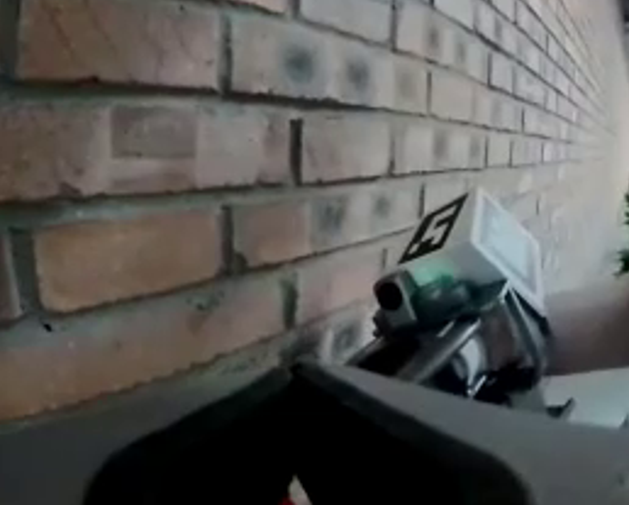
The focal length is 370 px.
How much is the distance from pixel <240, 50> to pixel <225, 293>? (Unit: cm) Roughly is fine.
16 centimeters
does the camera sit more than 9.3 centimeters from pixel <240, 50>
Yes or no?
Yes
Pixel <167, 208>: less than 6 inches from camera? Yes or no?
No
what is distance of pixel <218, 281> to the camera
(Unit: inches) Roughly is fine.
10 inches
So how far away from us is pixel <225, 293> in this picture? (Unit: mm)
253 millimeters
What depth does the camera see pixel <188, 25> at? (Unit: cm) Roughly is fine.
18 centimeters
